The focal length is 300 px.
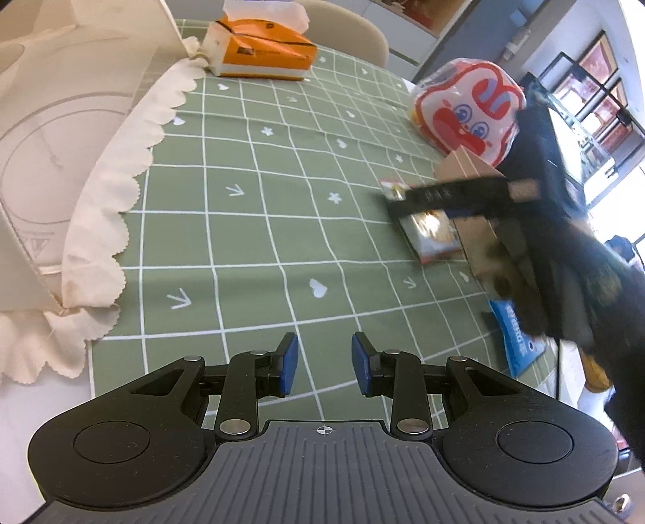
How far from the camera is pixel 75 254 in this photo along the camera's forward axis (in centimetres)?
13.9

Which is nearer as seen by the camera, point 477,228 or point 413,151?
point 477,228

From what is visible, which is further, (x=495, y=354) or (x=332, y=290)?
(x=495, y=354)

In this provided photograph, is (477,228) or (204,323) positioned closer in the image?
(204,323)

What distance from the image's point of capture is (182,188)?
219 millimetres

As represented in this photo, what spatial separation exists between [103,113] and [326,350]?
32.1cm

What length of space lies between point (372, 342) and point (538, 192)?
0.546 feet

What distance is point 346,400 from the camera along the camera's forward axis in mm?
188

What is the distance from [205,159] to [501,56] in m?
2.683

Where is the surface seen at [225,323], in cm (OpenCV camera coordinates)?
(-6.1, 3.6, 18.1)

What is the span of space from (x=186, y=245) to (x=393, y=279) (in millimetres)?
177

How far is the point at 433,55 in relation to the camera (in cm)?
244.1

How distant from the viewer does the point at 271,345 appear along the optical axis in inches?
7.38

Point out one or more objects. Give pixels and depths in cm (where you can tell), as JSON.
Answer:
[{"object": "box", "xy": [467, 169]}, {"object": "blue packet", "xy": [515, 343], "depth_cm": 28.5}]

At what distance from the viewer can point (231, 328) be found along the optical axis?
181 millimetres

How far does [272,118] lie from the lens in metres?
0.330

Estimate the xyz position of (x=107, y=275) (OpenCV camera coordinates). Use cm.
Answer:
(-12.9, 0.5, 14.7)

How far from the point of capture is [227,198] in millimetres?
235
